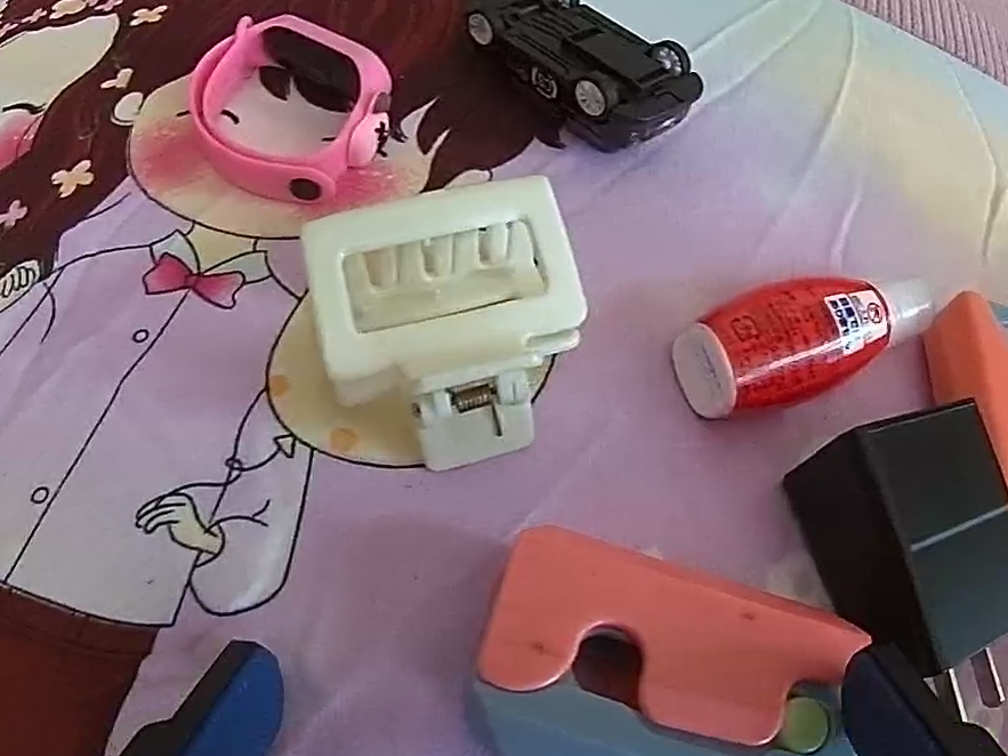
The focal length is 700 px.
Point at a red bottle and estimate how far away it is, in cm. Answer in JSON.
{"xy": [785, 340], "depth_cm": 14.0}
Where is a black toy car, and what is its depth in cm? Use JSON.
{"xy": [620, 87], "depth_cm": 15.9}
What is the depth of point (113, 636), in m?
0.108
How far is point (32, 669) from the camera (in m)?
0.101
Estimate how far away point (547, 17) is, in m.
0.171
